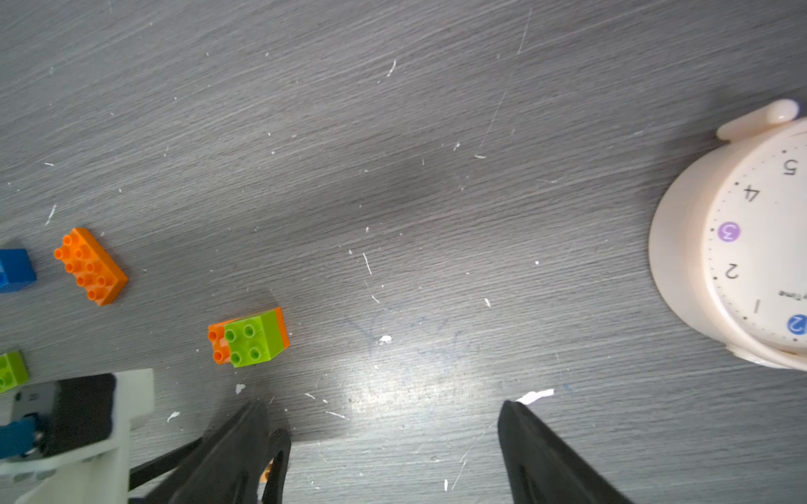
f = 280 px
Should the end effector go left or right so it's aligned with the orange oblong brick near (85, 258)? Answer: Left.
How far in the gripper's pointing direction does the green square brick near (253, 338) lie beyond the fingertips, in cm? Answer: 10 cm.
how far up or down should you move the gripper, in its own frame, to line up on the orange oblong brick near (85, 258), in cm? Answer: Down: 3 cm.
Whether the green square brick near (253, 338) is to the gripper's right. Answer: No.
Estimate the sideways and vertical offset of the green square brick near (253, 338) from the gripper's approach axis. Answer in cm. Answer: Left: 10 cm; down: 6 cm.
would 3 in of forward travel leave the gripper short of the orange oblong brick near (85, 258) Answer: Yes.
